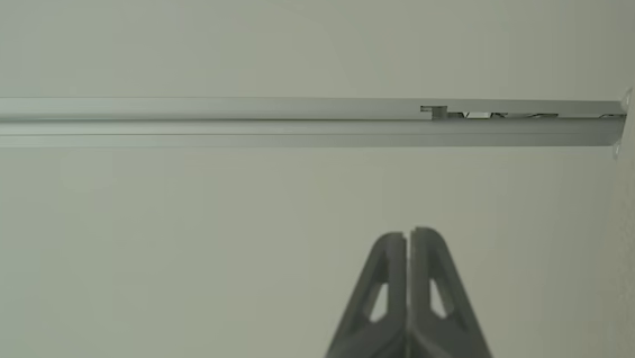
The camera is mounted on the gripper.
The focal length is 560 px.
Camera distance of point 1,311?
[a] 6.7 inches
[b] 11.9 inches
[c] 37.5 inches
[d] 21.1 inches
c
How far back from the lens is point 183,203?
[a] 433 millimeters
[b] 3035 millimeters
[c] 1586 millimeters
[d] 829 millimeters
d
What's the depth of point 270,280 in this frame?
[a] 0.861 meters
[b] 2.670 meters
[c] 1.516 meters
a
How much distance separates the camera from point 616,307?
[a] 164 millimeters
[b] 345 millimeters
b
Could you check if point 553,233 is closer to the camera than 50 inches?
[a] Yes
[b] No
a
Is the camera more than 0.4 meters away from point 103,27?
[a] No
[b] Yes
b
